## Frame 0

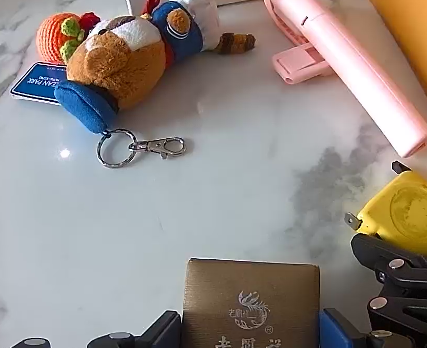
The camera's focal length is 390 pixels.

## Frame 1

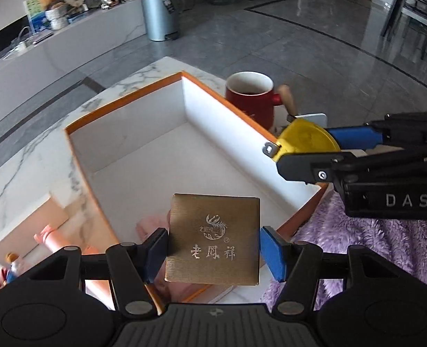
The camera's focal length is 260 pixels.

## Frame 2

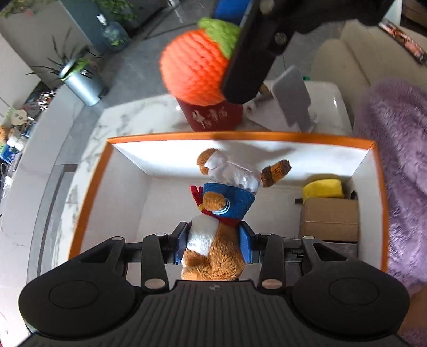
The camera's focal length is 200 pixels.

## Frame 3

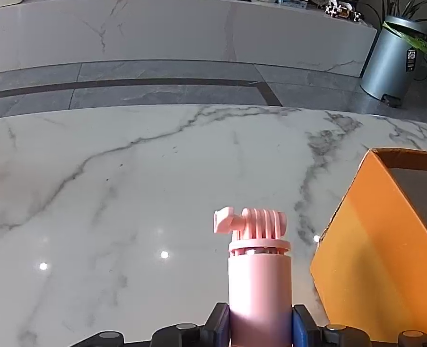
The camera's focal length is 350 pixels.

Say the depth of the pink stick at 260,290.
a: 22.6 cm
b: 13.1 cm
b

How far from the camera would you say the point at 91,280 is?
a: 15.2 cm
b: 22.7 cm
b

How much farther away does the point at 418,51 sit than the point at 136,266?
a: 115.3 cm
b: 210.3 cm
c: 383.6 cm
a

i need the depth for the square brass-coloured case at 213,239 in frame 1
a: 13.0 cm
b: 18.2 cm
a

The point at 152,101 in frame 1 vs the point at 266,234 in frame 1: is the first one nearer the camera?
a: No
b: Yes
a

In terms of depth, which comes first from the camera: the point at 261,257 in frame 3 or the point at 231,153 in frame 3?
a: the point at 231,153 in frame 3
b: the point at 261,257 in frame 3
b

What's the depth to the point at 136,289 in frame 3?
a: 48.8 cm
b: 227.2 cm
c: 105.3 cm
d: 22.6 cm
d

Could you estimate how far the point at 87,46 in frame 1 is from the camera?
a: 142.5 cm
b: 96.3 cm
a

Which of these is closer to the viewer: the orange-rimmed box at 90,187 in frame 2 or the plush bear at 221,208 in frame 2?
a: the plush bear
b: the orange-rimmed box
a

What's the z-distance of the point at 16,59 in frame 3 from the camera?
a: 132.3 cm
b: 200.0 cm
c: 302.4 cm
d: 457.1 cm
a

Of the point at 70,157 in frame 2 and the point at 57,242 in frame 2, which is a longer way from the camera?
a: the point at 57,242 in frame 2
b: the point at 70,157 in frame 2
b

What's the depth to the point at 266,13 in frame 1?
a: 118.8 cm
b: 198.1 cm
b

